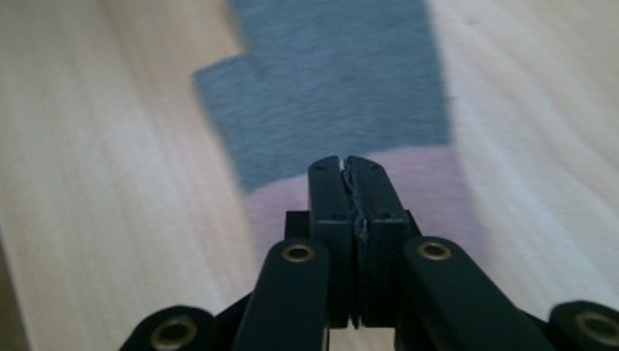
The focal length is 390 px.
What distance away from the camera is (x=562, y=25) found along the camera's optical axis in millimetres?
167

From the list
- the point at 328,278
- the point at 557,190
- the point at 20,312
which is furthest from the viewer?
the point at 20,312

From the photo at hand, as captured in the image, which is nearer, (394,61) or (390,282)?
(390,282)

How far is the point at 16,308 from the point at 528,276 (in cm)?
21.6

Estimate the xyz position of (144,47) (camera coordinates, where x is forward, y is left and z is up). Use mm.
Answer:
(190, 82, 63)

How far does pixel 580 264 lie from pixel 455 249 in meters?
0.110

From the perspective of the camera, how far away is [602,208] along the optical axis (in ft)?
0.492

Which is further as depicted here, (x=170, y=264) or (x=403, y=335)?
(x=170, y=264)

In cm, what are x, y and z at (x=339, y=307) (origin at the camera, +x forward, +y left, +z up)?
(7.7, -0.6, -2.6)

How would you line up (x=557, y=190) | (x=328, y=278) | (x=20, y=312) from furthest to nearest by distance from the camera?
(x=20, y=312) → (x=557, y=190) → (x=328, y=278)

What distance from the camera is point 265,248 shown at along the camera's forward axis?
0.162 meters

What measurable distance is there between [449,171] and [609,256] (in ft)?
0.215

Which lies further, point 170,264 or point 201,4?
point 201,4

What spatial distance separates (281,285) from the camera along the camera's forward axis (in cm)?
6.1

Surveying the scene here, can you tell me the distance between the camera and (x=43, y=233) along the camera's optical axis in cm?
17.5

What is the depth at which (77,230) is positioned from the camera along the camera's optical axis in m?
0.173

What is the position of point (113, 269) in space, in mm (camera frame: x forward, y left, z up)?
(167, 84, -40)

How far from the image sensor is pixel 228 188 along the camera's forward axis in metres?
0.169

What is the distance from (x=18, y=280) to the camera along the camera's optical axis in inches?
6.74

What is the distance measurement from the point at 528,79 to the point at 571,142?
0.031 m

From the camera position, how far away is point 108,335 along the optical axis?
0.162 meters

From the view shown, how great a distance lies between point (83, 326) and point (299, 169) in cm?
11.2

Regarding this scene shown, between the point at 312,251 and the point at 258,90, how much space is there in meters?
0.121
